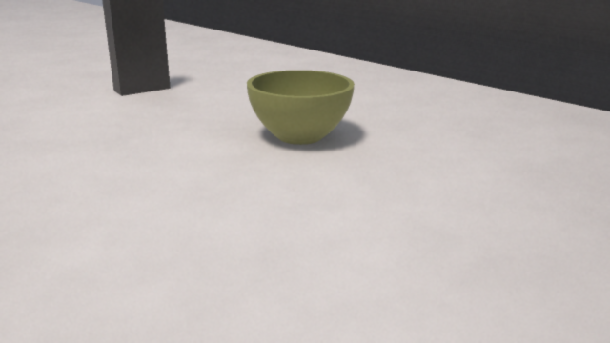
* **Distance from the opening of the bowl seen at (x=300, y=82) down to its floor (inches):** 1.7
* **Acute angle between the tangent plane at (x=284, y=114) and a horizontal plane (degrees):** 73
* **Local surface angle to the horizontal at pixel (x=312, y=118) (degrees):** 69
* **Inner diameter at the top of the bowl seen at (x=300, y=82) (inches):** 3.1
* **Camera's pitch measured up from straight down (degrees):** 66
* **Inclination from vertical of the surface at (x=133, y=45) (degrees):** 0
